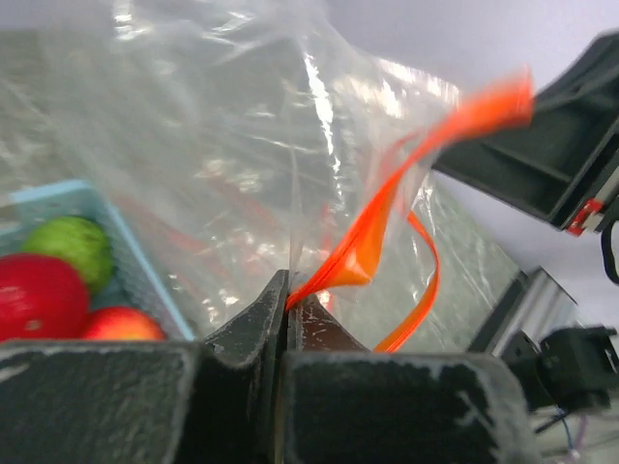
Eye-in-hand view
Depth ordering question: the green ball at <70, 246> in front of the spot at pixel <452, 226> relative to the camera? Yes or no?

Yes.

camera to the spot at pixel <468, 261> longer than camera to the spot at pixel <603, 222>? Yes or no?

Yes.

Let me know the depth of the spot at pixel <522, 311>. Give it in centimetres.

Approximately 62.1 cm.

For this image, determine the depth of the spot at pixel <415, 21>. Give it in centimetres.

Approximately 68.9 cm.

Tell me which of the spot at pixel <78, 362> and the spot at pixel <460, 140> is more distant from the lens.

The spot at pixel <460, 140>.

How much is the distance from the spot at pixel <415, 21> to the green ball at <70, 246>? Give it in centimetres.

Approximately 67.9 cm.

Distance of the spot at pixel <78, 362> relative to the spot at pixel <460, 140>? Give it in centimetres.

Approximately 21.1 cm.

